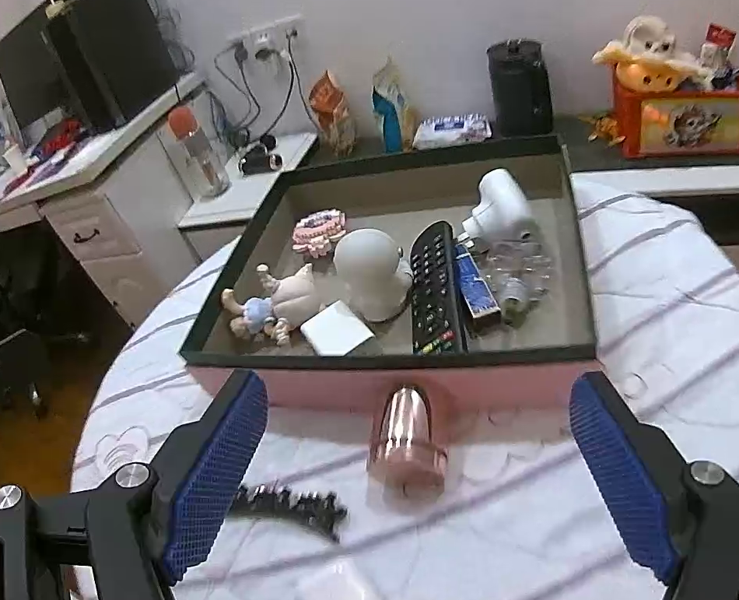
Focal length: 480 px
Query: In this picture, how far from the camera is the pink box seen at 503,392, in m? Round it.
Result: 0.28 metres.
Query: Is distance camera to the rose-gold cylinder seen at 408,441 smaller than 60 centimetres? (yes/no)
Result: Yes.
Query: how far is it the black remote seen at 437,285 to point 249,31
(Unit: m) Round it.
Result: 1.18 metres.
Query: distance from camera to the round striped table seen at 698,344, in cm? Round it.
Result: 27 centimetres.
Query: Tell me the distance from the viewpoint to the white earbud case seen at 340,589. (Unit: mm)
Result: 225 millimetres.
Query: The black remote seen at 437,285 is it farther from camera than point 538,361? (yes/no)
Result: Yes.
